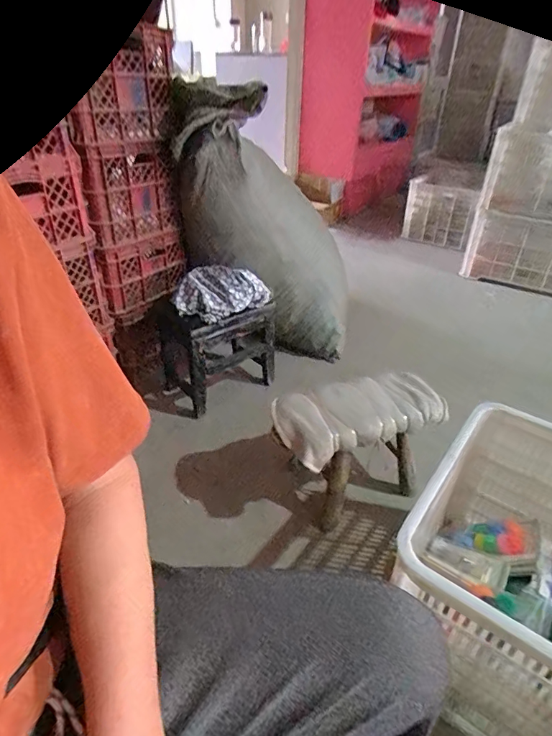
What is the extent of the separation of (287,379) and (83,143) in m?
0.851

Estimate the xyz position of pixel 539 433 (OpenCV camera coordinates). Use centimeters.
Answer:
(47.4, 11.8, 79.5)

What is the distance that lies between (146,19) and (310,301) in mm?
851

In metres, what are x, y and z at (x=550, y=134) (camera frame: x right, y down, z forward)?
(1.048, -0.891, 1.687)

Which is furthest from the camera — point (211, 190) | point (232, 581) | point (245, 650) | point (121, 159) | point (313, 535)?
point (211, 190)

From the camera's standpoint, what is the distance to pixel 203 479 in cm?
106.1

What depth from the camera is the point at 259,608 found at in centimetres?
38.4

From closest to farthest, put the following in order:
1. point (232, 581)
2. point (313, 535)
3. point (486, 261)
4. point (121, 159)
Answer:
point (232, 581), point (313, 535), point (121, 159), point (486, 261)

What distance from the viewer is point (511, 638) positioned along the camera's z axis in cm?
49.8

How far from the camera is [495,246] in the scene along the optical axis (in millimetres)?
2059

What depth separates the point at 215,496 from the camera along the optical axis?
103.3 cm

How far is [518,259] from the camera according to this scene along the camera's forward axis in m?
2.060

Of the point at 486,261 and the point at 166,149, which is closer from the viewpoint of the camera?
the point at 166,149

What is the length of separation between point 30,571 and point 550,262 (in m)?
2.243

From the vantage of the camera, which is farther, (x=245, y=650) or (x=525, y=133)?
(x=525, y=133)

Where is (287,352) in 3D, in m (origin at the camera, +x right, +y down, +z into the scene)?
(0.040, -0.052, 1.497)

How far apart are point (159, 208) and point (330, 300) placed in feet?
2.051

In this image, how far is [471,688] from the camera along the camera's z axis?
1.947 ft

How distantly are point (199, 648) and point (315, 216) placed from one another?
1417mm

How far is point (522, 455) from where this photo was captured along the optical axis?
838 mm

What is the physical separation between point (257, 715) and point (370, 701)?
89mm

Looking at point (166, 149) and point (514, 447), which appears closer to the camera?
point (514, 447)

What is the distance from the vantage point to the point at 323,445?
2.788 feet
